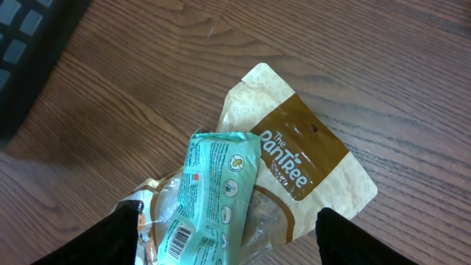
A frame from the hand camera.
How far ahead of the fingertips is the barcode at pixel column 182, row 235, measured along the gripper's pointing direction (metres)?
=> approximately 0.072m
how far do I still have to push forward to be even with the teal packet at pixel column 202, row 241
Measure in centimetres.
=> approximately 5.9cm
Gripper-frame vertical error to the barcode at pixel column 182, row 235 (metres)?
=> 0.090m down
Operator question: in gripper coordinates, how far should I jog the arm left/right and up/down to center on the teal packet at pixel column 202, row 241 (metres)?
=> 0.024m to the left, 0.082m down
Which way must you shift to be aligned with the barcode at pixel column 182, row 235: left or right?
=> left
